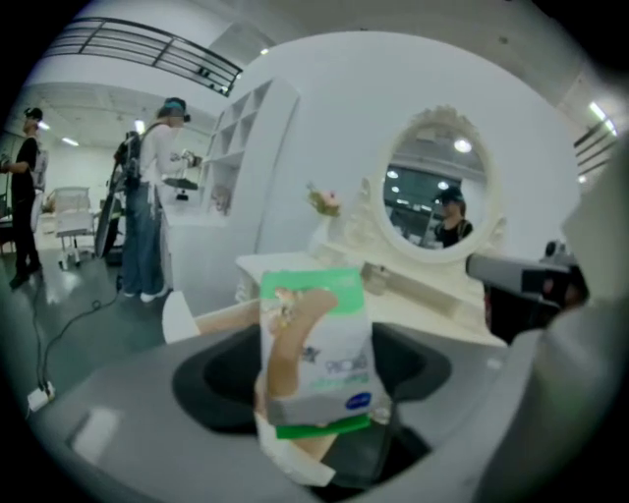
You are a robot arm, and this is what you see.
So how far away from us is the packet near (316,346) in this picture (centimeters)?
~7.4cm
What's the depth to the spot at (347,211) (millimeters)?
~662mm
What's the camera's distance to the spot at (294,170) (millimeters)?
~852mm
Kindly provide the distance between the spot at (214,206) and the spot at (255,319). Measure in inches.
~47.9in
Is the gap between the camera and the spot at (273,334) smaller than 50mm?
No
